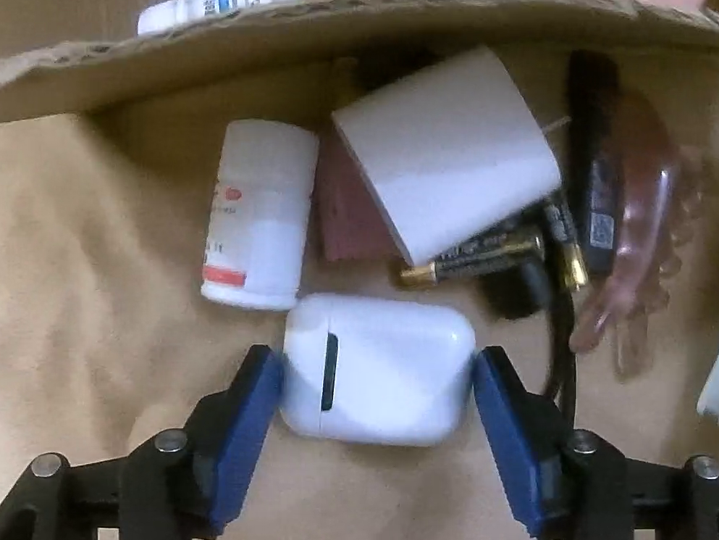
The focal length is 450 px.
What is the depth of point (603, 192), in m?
0.142
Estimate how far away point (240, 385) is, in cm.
9.4
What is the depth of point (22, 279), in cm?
12.7
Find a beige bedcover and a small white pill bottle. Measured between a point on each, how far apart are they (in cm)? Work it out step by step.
Beige bedcover: pixel (45, 246), depth: about 12.8 cm
Small white pill bottle: pixel (258, 223), depth: about 11.7 cm
Difference in the image plane: about 8.7 cm
Depth difference = 12.8 - 11.7 = 1.1 cm
Total distance = sqrt(difference in the image plane^2 + depth difference^2) = sqrt(8.7^2 + 1.1^2) = 8.8 cm
